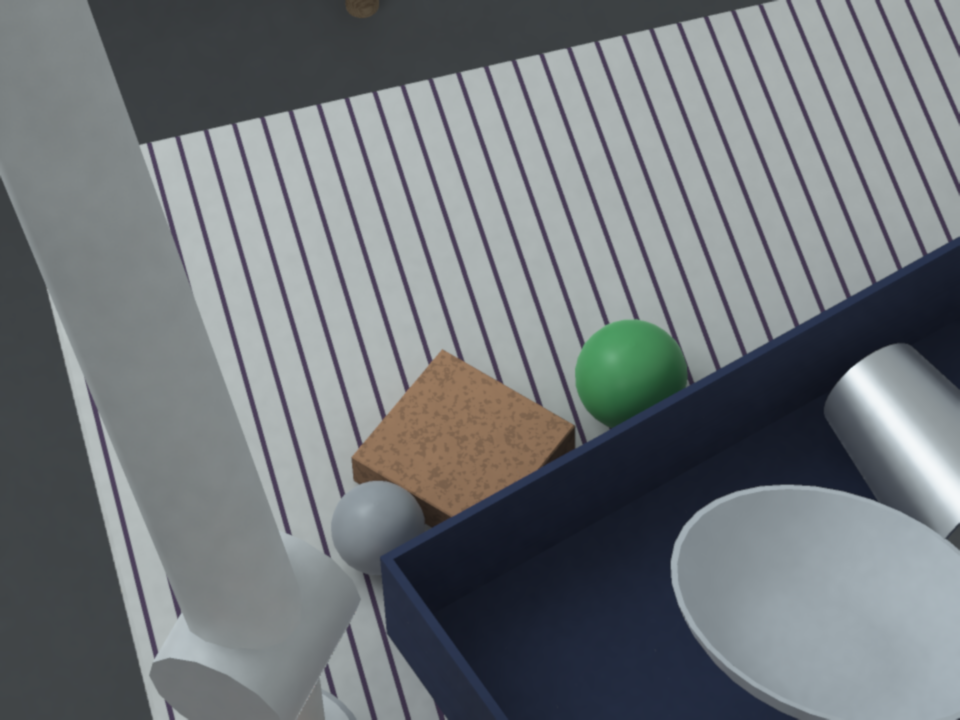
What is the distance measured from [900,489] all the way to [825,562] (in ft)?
0.18

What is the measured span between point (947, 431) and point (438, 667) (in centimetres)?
27.0

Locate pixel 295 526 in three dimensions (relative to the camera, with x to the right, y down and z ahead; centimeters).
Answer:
(-9.2, 8.3, 172.2)

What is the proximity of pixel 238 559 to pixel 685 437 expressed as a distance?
34.6 cm

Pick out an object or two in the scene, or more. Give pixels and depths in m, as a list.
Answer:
- bowl [824, 603]: 1.625 m

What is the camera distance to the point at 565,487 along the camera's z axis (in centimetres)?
167.0

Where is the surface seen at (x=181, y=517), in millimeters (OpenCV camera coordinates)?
(-121, 64, 1394)

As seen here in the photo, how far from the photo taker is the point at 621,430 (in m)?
1.66

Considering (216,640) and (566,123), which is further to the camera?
(566,123)

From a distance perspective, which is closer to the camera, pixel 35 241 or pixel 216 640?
pixel 35 241

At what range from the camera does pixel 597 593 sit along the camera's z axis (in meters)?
1.69

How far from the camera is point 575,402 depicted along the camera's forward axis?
175.9cm

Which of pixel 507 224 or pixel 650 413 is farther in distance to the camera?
pixel 507 224

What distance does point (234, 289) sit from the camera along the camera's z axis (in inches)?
70.95

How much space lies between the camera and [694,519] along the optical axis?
160.5 centimetres

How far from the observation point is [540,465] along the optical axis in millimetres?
1710

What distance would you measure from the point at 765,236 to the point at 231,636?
1.542 ft

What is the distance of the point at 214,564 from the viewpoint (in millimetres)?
1422
